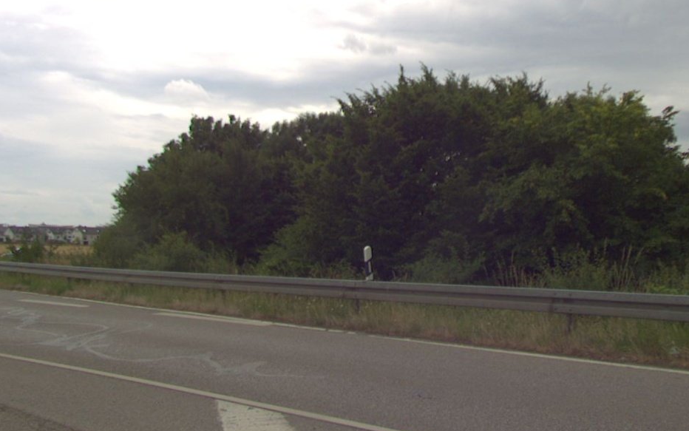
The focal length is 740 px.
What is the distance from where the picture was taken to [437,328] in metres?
10.8

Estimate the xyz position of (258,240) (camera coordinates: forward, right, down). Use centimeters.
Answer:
(3285, -383, 110)

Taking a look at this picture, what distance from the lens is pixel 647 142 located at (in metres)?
19.6

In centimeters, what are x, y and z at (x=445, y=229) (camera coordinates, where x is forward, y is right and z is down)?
(2088, 286, 39)

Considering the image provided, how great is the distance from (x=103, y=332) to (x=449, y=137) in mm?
11863

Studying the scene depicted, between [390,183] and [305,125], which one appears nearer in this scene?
[390,183]

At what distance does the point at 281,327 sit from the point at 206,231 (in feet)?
59.7

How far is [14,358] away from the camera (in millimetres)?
9207

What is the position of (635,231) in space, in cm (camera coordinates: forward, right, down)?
(1806, 716, 37)

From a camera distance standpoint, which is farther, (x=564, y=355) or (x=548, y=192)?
(x=548, y=192)

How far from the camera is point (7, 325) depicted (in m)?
13.3

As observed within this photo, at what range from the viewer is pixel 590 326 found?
9935mm

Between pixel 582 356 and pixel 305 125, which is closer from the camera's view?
pixel 582 356

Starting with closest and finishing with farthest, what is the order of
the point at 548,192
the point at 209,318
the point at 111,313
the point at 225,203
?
the point at 209,318, the point at 111,313, the point at 548,192, the point at 225,203

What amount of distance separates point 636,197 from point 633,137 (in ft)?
5.82

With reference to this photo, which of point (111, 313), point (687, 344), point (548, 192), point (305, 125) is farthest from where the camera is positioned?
point (305, 125)

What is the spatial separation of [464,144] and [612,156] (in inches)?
158

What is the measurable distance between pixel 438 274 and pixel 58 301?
949 centimetres

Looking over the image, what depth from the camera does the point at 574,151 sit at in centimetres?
1902

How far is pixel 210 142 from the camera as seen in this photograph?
144 ft

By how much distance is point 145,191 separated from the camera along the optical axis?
99.3 feet

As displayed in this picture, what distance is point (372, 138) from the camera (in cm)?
2073

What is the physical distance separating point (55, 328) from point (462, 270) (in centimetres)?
879
